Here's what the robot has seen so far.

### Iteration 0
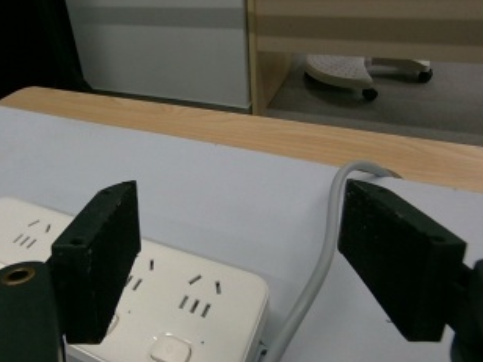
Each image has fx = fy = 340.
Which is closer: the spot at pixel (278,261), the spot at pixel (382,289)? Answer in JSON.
{"estimate": "spot at pixel (382,289)"}
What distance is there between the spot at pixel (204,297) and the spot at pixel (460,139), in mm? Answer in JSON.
{"estimate_mm": 1453}

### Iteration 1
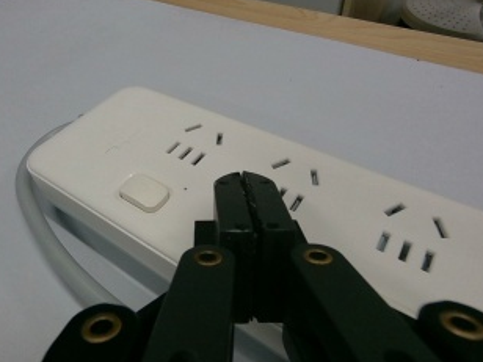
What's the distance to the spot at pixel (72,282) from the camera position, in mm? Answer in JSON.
{"estimate_mm": 125}
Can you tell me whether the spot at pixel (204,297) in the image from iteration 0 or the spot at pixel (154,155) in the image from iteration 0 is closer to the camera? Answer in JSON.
{"estimate": "spot at pixel (204,297) in the image from iteration 0"}
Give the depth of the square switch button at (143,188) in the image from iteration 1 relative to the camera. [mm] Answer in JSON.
{"estimate_mm": 120}
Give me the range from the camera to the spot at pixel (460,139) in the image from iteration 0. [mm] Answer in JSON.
{"estimate_mm": 1346}
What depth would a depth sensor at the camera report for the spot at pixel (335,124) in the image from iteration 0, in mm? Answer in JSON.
{"estimate_mm": 1470}
